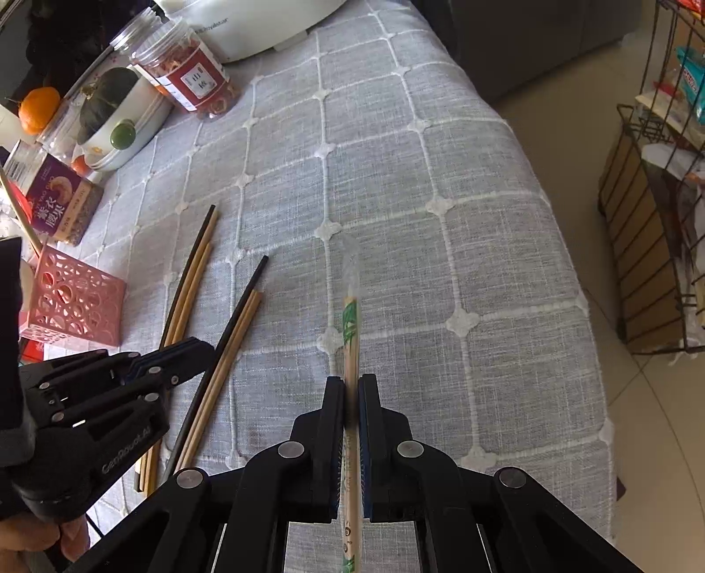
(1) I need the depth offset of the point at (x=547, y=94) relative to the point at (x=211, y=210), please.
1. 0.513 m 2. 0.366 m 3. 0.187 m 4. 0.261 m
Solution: 4.
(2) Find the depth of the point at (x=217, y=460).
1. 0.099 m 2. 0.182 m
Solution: 2.
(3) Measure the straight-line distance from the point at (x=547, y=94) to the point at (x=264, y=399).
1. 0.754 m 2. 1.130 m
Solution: 1.
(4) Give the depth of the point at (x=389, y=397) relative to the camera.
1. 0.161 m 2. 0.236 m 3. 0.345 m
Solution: 1.
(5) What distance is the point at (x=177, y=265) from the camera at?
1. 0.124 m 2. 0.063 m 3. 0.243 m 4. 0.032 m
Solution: 3.
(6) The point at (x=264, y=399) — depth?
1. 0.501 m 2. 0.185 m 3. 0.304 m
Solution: 2.
